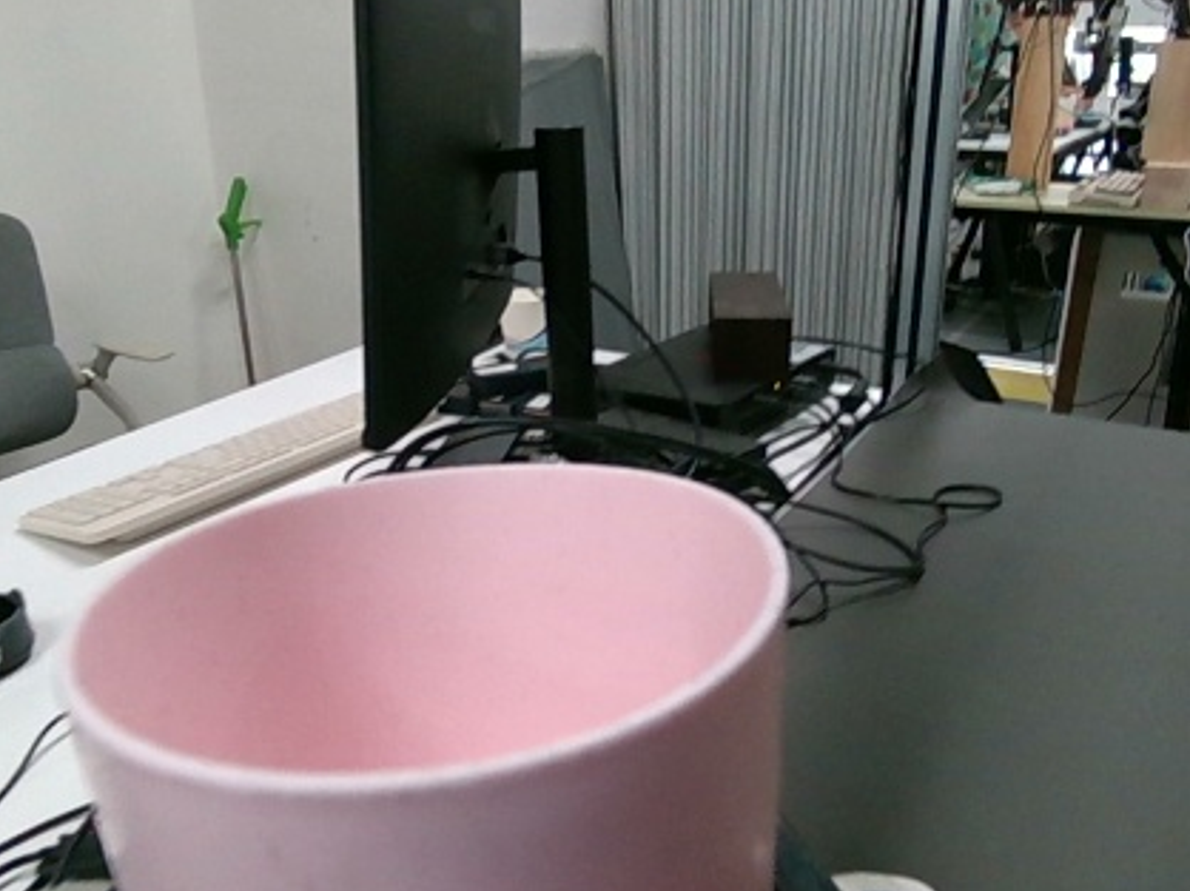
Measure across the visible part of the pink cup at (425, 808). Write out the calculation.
Real span ≈ 6.0 cm
Opposite edges: (104, 845), (777, 769)
Span in the image = √((777 − 104)² + (845 − 769)²) = 677 px
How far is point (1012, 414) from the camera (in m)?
1.182
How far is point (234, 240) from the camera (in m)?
2.507
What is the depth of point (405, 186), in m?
0.720
